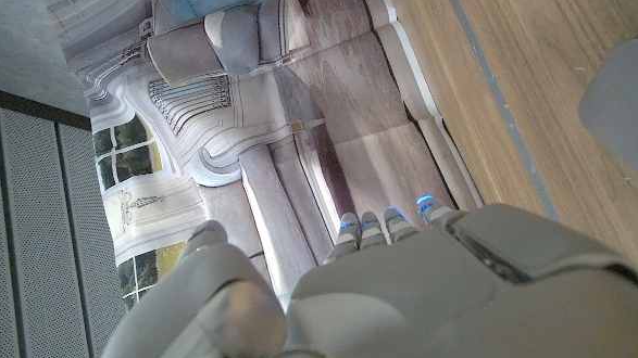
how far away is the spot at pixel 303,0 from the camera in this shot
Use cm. 56.9 cm from the camera.
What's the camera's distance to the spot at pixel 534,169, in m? I'd say 0.257 m.
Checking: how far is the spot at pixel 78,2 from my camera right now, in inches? The depth is 30.2 in.
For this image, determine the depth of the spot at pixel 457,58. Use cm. Close to 34.4 cm.
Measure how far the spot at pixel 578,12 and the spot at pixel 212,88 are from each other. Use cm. It comes to 58.2 cm.
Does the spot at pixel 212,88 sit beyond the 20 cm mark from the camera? yes
